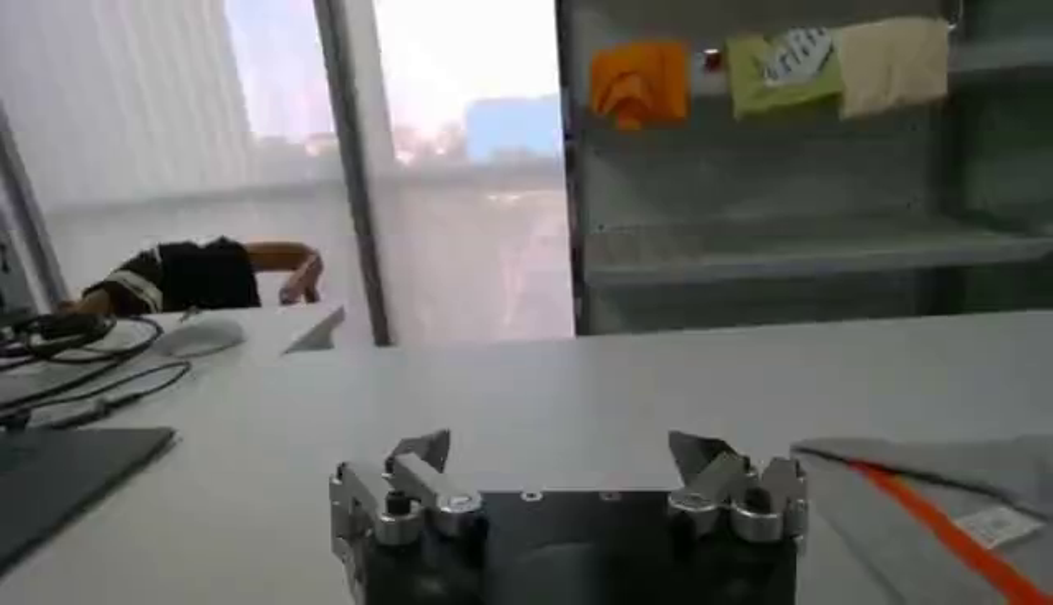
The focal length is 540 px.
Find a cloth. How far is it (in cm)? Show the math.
Location: (894, 51)
Opposite edges: (842, 71), (948, 60)
Span in the image = √((948 − 842)² + (71 − 60)²) = 107 px
Real span ≈ 18.7 cm
Distance = focal length × real span / span in the image = 540 × 18.7 / 107 = 94.4 cm
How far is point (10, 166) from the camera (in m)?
1.85
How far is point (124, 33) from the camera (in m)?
1.71
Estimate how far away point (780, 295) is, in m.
1.47
